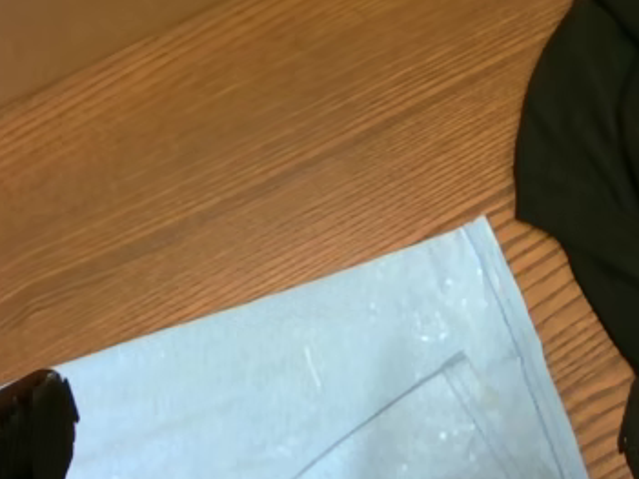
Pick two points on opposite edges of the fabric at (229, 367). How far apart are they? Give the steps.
Physical size ≈ 29.1 cm
Edges: (57, 367), (545, 367)
Apparent size = 545 − 57 = 488 px
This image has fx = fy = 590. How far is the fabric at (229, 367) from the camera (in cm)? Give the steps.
Distance from the camera = focal length × physical size ÷ apparent size = 590 × 29.1 ÷ 488 = 35.2 cm
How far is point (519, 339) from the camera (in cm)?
33.9
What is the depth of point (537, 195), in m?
0.37
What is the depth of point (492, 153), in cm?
39.3
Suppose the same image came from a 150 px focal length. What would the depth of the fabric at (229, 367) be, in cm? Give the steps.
Distance from the camera = focal length × physical size ÷ apparent size = 150 × 29.1 ÷ 488 = 8.9 cm
